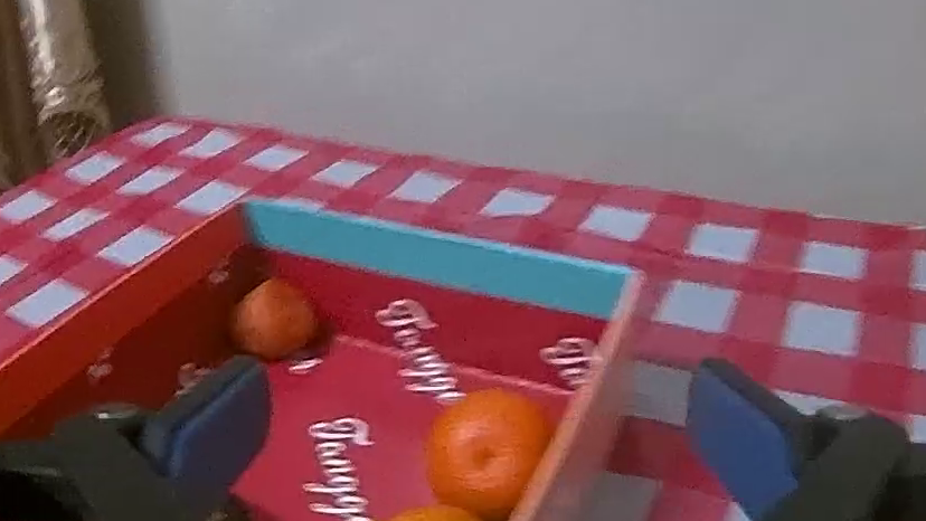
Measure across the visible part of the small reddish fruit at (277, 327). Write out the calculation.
Real size ≈ 3.0 cm
Edges: (246, 296), (300, 350)
Size in pixels = √((300 - 246)² + (350 - 296)²) = 76 px
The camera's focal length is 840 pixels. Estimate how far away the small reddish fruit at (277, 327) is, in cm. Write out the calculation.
Depth = focal length · real size / size in pixels = 840 · 3.0 / 76 = 33.2 cm
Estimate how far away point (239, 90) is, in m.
0.632
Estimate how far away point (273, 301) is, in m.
0.318
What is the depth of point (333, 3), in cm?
56.3
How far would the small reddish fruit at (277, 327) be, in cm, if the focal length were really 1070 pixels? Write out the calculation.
Depth = focal length · real size / size in pixels = 1070 · 3.0 / 76 = 42.2 cm
